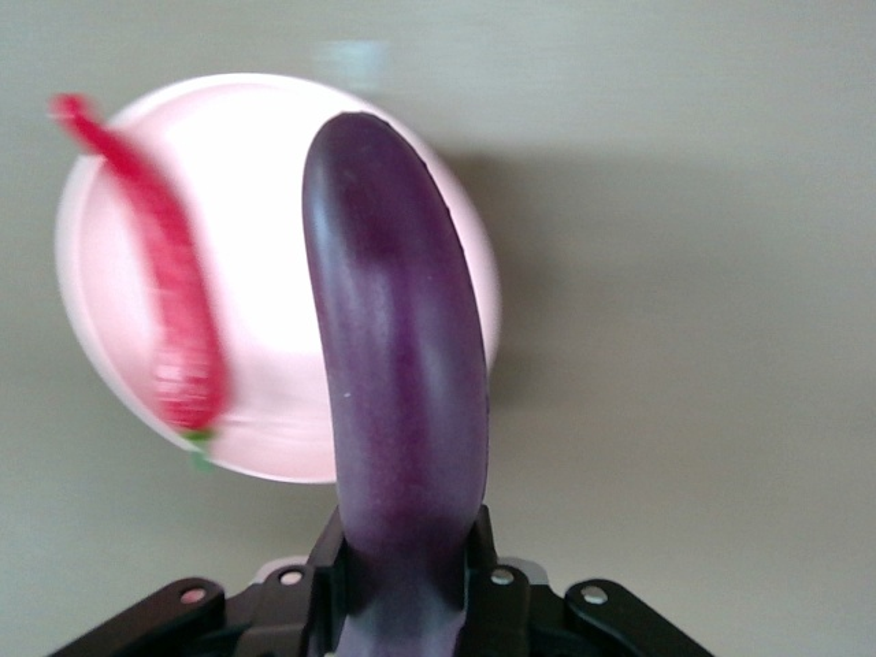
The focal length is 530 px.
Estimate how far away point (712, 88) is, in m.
0.22
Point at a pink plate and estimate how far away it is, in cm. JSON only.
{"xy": [229, 136], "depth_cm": 23.9}
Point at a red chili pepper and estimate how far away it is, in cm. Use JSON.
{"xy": [189, 372], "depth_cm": 26.6}
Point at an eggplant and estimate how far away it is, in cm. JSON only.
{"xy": [393, 293], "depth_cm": 10.5}
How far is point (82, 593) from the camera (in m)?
0.38
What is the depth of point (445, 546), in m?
0.13
